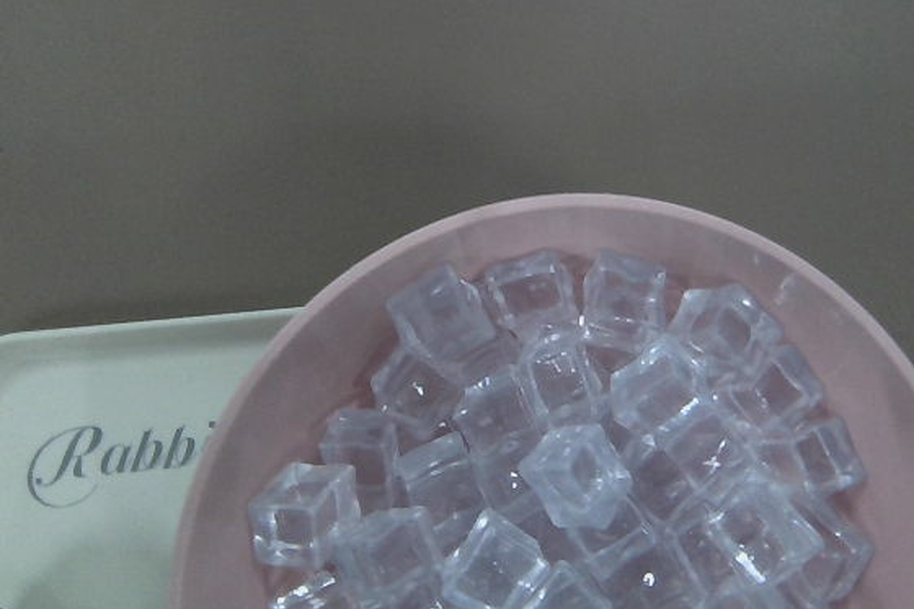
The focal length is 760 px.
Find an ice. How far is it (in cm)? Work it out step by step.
Location: (302, 511)
Edges: (248, 511), (357, 519)
Size in pixels = √((357 − 248)² + (519 − 511)²) = 109 px
Actual size ≈ 3.0 cm
Distance from the camera = focal length × actual size ÷ size in pixels = 760 × 3.0 ÷ 109 = 20.9 cm
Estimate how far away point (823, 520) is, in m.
0.226
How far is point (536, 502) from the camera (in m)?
0.228
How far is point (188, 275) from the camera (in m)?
0.284
